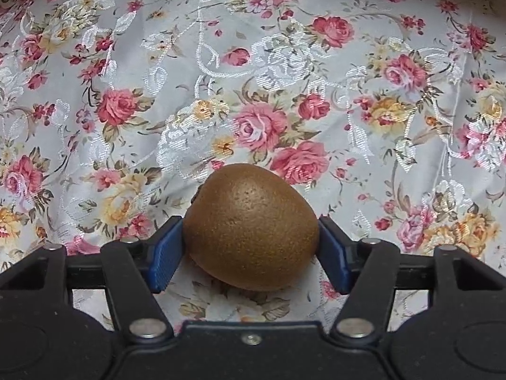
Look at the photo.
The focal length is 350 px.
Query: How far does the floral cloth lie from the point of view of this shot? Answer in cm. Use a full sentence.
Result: From the viewpoint of this photo, the floral cloth is 21.3 centimetres away.
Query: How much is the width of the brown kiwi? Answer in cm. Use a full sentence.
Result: Measured across, the brown kiwi comes to 5.7 centimetres.
